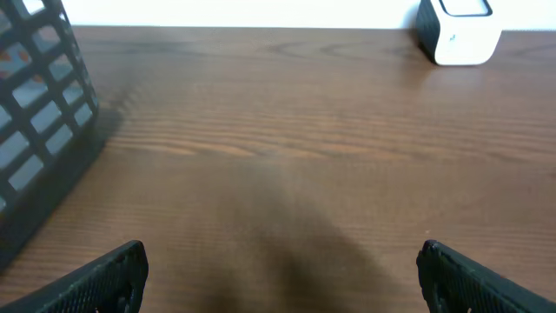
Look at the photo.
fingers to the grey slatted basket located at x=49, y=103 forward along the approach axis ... 14 centimeters
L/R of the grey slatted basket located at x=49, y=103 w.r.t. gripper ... left
